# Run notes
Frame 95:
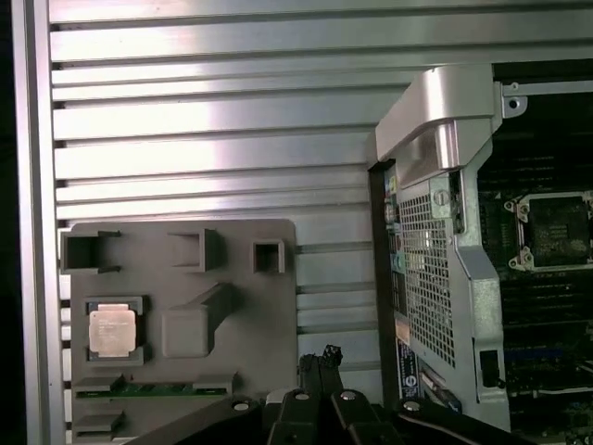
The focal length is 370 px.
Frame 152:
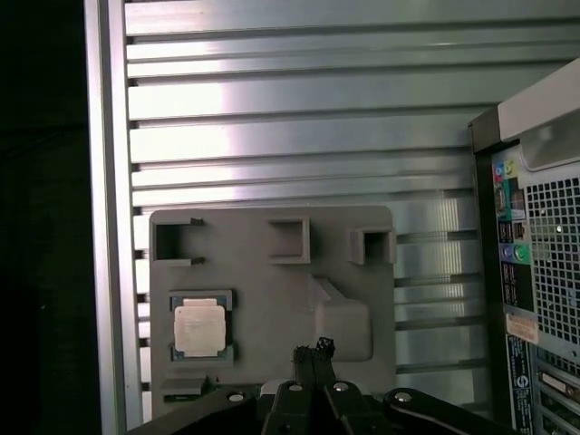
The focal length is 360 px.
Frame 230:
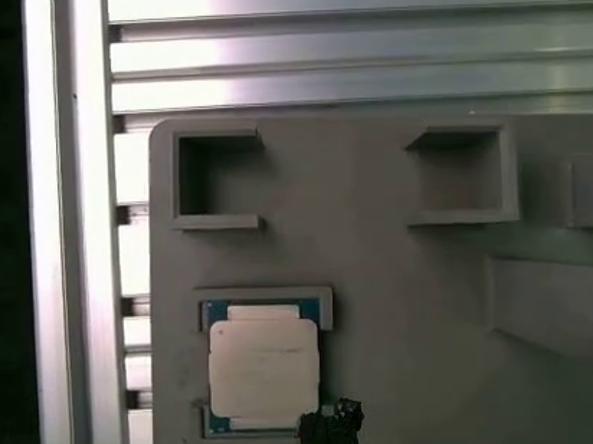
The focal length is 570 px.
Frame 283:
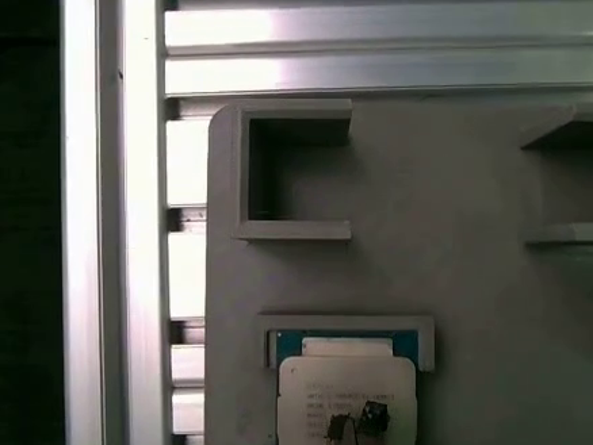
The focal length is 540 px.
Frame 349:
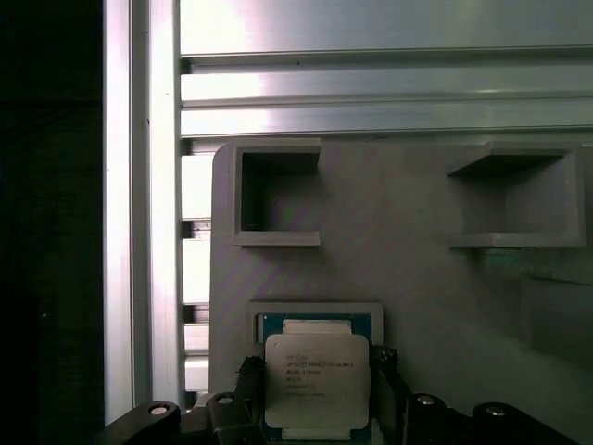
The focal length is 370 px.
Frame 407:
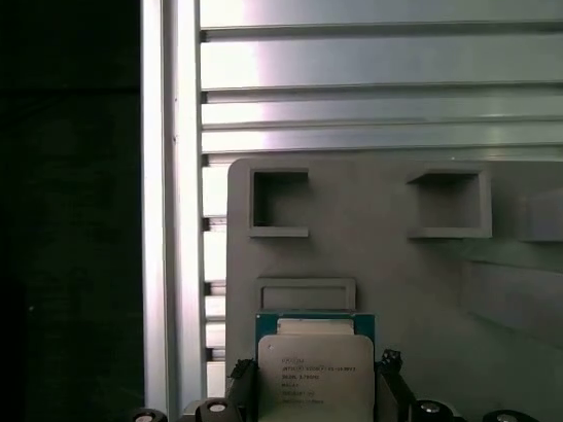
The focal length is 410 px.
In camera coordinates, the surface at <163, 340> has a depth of 24.9 cm.
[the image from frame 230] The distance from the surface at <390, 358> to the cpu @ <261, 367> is 5.6 cm.
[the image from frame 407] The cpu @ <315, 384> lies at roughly 14.8 cm from the camera.
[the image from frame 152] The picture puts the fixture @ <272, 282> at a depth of 32.1 cm.
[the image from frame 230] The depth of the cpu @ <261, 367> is 22.4 cm.
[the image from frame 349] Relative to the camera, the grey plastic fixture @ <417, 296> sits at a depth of 16.6 cm.
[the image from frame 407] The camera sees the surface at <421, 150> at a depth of 25.4 cm.
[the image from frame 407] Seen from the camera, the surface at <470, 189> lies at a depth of 21.7 cm.
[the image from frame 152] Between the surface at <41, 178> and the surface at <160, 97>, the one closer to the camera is the surface at <160, 97>.
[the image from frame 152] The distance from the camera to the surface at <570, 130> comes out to 23.3 cm.
